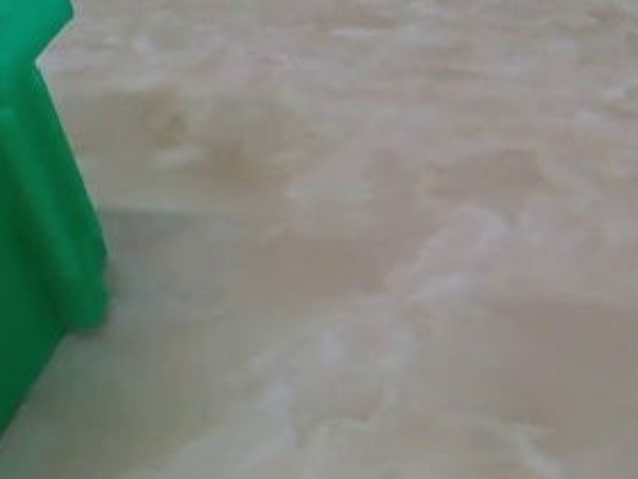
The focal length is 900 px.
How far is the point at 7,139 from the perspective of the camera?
20.2 cm

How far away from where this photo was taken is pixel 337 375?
227 millimetres

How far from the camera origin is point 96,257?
25.3cm

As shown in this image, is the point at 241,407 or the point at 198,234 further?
the point at 198,234

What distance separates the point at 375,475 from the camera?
0.666 feet

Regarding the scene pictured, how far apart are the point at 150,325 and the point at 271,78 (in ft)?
0.405

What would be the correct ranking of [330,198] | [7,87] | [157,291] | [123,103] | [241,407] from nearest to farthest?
1. [7,87]
2. [241,407]
3. [157,291]
4. [330,198]
5. [123,103]

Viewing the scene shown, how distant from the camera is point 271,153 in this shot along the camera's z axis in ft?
0.991

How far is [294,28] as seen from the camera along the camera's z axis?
36.3 centimetres

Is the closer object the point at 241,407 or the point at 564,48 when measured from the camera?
the point at 241,407

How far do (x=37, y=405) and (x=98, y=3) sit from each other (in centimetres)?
21.6

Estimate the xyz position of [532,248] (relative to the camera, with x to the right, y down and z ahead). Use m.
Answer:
(0.061, 0.003, 0.252)

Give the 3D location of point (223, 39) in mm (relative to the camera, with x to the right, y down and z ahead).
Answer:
(-36, -78, 362)

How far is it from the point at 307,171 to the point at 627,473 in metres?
0.144

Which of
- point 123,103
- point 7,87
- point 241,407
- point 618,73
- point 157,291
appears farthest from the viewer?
point 123,103

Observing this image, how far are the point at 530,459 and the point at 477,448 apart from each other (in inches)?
0.49

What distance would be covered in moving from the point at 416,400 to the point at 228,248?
3.16 inches

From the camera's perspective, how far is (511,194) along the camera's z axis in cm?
27.1

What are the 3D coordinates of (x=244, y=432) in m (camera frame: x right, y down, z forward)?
(-0.018, 0.046, 0.217)

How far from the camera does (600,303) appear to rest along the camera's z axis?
233 mm

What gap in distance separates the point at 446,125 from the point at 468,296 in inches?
3.20

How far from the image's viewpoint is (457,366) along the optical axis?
0.223 meters

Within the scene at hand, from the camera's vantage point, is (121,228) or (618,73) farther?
(618,73)
